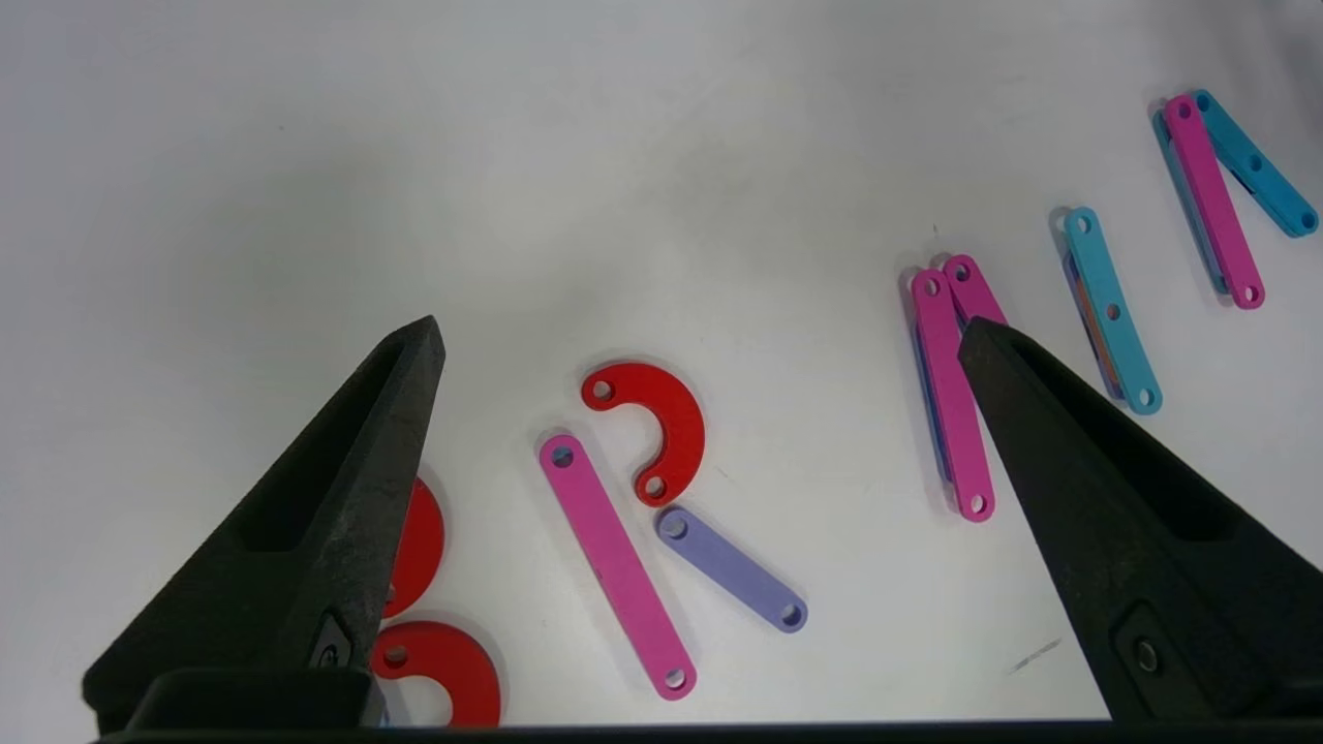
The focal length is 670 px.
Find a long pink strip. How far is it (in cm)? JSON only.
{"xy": [934, 306], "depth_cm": 33.6}
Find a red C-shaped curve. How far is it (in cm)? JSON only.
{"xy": [632, 380], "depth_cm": 30.8}
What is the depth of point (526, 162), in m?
0.307
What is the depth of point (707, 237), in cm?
32.3
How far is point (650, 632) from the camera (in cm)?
29.8
